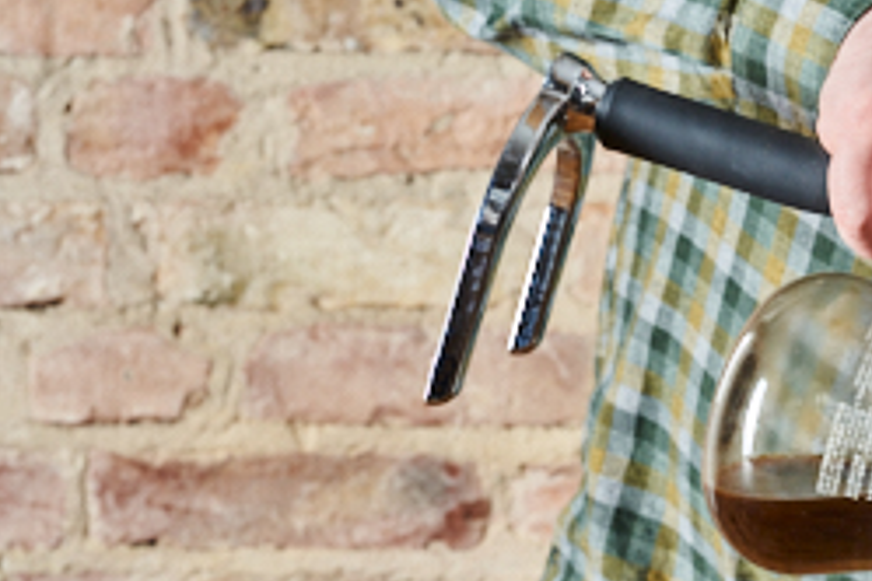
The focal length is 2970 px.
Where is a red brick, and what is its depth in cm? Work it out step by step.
Pixel: (288, 502)
Edge pixels: (92, 502), (488, 505)
Size in the image = sqrt((488 - 92)^2 + (505 - 502)^2) = 396 px
True size: about 22.9 cm
Distance = focal length * true size / size in the image = 2970 * 22.9 / 396 = 171.8 cm
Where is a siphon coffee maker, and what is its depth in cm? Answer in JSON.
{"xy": [807, 358], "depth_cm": 108.4}
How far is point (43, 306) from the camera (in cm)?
170.1
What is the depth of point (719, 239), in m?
1.324
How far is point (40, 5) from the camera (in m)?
1.686
